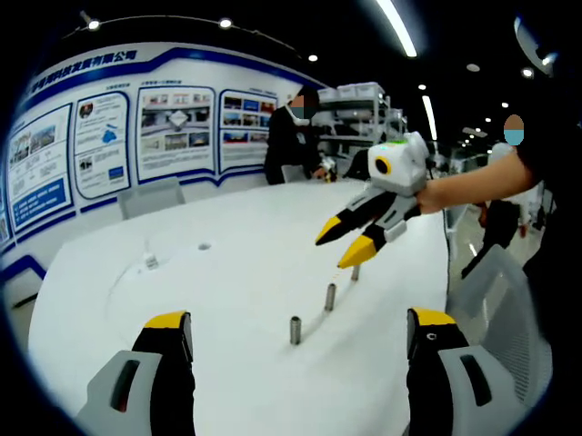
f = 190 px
Can you tell how far the spot at x=220, y=112 is from the camera?
Answer:
approximately 195 centimeters
Give me the depth of the spot at x=429, y=124.
Answer:
approximately 321 centimeters
Roughly how far is the spot at x=220, y=112 from the spot at x=265, y=332 in the actual scene?
Answer:
approximately 243 centimeters
The spot at x=148, y=172 is how far from the camera?
Answer:
approximately 155 centimeters
How far does the spot at x=383, y=328 lie from the point of view of this shot?
Answer:
approximately 27 centimeters
I'm checking: the spot at x=200, y=310 further than 10 centimeters from the camera? Answer yes or no.
Answer:
yes
Say whether the spot at x=225, y=144 is located less than 500 centimeters from the camera that shot this. Answer yes or no.
Answer:
yes
